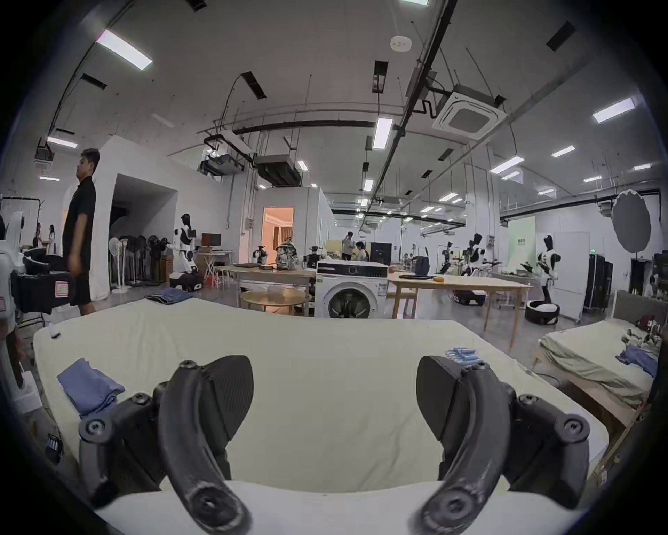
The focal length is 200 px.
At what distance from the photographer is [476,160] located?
513.6 centimetres

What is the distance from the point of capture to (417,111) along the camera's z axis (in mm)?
2722

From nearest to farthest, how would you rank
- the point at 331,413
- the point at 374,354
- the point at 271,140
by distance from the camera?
the point at 331,413, the point at 374,354, the point at 271,140

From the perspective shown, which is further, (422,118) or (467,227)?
(467,227)

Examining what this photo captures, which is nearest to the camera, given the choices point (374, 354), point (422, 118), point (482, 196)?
point (374, 354)

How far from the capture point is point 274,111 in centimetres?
472.0

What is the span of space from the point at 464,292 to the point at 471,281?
7.737 ft

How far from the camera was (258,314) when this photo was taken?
108.4cm

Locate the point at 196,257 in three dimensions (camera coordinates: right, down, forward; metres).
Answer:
(-3.623, -0.259, 4.404)

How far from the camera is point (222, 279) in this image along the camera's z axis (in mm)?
4307

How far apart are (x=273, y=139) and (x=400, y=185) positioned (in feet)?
19.815

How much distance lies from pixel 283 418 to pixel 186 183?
19.951ft

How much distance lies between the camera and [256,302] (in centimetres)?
179.3

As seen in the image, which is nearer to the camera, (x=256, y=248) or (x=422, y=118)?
(x=422, y=118)

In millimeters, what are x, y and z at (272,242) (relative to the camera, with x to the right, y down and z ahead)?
(-2246, -926, 6935)

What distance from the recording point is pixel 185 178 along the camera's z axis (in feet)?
13.322

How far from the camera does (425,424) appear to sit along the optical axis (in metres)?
0.341

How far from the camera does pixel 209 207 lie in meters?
5.241

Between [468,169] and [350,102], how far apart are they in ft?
15.148

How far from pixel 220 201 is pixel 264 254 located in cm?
349.5

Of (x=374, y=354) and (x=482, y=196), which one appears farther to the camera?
(x=482, y=196)

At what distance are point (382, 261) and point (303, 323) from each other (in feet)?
24.770

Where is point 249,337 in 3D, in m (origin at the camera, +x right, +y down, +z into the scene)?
(-0.360, 0.299, 0.767)
